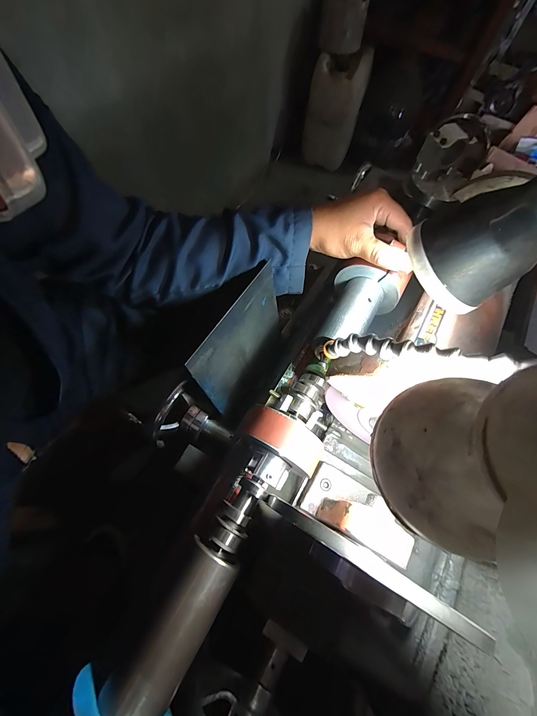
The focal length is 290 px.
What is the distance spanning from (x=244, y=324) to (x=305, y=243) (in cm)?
12.2

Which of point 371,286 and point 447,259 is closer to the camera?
point 447,259

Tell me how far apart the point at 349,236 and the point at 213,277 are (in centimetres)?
16.4

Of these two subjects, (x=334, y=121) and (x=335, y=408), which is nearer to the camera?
(x=335, y=408)

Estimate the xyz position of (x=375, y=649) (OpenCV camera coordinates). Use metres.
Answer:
(0.137, 0.374, 0.375)

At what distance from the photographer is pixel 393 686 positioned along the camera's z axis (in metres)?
0.357

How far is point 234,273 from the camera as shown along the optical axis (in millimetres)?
367

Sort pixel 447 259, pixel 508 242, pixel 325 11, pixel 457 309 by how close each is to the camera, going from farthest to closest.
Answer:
pixel 325 11, pixel 457 309, pixel 447 259, pixel 508 242

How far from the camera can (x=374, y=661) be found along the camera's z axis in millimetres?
367

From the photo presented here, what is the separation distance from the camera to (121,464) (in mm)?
837

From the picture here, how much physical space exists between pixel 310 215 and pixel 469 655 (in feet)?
1.928

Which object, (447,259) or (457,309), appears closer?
(447,259)

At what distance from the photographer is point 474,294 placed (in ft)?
0.710

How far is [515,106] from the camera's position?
4.945ft

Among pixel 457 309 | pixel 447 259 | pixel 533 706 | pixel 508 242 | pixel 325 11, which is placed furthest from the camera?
pixel 325 11

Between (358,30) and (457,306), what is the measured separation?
1.607 m

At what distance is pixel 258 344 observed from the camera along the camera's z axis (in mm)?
434

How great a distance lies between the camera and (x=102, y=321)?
41.7cm

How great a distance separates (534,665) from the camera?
1.017 feet

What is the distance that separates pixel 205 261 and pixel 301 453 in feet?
0.798

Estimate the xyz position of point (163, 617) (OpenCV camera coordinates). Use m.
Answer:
(-0.077, 0.191, 0.216)

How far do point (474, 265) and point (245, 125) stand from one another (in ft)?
4.921

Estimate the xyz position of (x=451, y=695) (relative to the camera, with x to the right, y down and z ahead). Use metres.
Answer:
(0.233, 0.429, 0.372)
